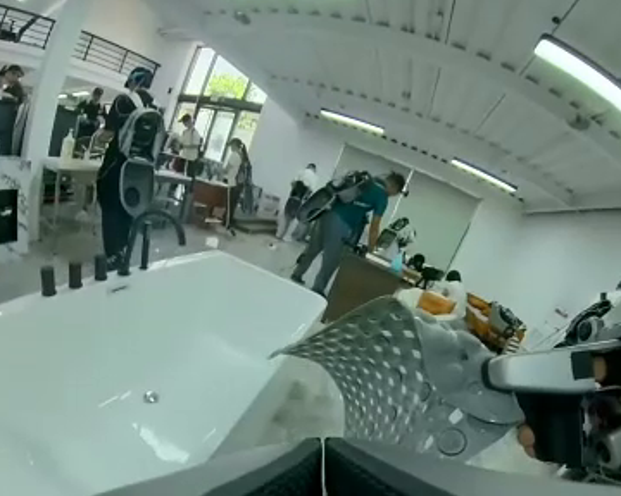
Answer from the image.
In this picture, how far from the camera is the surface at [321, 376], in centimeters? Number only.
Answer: 160.6
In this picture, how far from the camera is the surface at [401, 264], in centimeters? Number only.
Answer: 204.4
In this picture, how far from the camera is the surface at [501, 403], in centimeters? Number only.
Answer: 12.9
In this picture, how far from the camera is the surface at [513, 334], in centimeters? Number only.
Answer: 272.9
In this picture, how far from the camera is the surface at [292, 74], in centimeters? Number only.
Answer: 420.9
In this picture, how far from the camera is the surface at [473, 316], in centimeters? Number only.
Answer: 419.1
